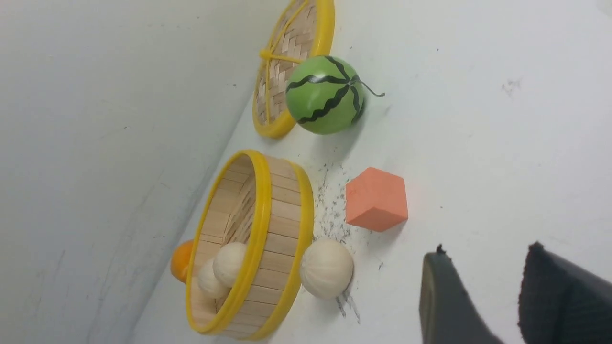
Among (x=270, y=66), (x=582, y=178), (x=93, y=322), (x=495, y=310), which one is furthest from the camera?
(x=93, y=322)

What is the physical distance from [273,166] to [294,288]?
0.135 meters

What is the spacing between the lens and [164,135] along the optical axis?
2.678 feet

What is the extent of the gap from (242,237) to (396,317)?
0.292 metres

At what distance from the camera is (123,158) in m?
0.827

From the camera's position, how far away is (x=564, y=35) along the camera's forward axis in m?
0.252

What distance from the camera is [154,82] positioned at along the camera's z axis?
751 mm

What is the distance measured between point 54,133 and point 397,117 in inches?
25.86

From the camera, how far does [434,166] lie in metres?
0.321

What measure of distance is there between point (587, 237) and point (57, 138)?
821mm

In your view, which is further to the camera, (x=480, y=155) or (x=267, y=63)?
(x=267, y=63)

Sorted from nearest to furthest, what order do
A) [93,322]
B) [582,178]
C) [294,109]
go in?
[582,178], [294,109], [93,322]

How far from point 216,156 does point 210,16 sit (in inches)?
10.84

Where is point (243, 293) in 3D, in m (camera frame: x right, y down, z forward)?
(-0.071, 0.112, 0.431)

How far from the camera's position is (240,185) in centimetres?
60.5

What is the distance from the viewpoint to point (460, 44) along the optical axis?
0.330 meters

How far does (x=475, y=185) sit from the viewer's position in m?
0.283

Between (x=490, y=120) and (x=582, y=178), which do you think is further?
(x=490, y=120)

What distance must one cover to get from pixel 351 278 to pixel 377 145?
0.397 ft

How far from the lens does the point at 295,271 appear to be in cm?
44.7

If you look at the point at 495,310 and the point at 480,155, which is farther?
the point at 480,155

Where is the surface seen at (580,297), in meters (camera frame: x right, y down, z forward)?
(0.053, 0.024, 0.087)

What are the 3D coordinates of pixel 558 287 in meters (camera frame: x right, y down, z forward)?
(0.051, 0.022, 0.091)
